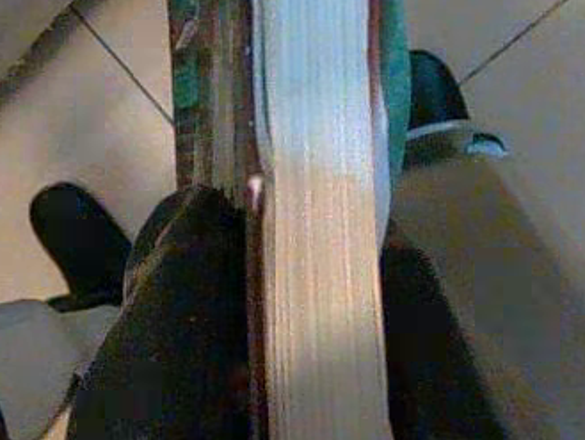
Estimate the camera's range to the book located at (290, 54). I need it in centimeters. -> 7.1
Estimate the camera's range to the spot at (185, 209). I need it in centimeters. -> 8.6
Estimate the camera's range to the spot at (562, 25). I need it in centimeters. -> 56.0
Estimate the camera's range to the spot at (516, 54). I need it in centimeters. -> 56.8
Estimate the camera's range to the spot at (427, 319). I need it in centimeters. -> 7.1
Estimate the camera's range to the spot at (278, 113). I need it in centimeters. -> 7.1
